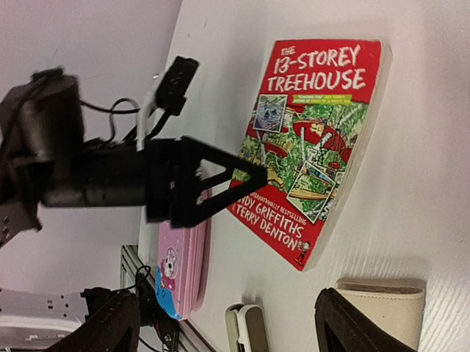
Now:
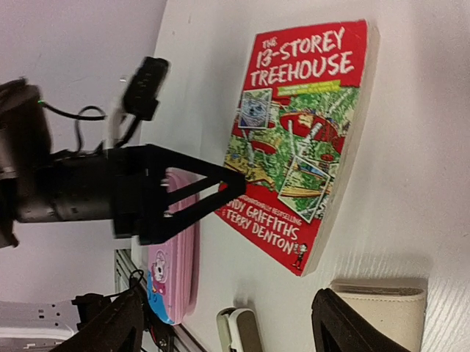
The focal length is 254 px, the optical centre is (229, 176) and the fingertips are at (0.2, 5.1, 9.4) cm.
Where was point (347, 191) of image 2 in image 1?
[350, 197]
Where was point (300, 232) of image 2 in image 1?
[304, 231]
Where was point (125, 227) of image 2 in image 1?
[158, 213]
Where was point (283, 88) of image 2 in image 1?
[298, 96]
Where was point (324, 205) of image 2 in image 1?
[328, 208]
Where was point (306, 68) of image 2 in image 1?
[321, 80]
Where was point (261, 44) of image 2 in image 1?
[279, 51]
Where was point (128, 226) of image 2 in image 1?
[160, 212]
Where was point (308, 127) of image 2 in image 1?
[319, 135]
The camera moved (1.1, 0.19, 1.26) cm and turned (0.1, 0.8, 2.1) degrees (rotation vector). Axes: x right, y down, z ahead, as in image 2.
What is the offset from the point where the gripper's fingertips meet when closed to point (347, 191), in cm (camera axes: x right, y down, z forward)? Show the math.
In image 1: (350, 197)
Lens distortion: too large to triangulate
Depth by eye ≈ 16.8 cm
Right of the camera ≈ 8.4 cm
Down from the camera ≈ 1.1 cm
From the fingertips = (right, down, depth) − fingertips = (8.4, 1.1, 16.8) − (0.2, 5.1, 9.4) = (8.2, -4.0, 7.4) cm
Would the fingertips close on that exact spot? no
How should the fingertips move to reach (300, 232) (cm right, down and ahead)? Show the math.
In image 1: (304, 231)
Lens distortion: small
Corrected for the turn = (304, 231) rotated by (-0.1, -0.8, -2.1) degrees = (302, 229)
Disparity in y = 229 − 232 = -3 px, too small to triangulate
Depth by eye ≈ 17.8 cm
Right of the camera ≈ 5.2 cm
Down from the camera ≈ 4.1 cm
From the fingertips = (right, down, depth) − fingertips = (5.2, 4.1, 17.8) − (0.2, 5.1, 9.4) = (5.0, -1.0, 8.4) cm
Would the fingertips close on that exact spot? no
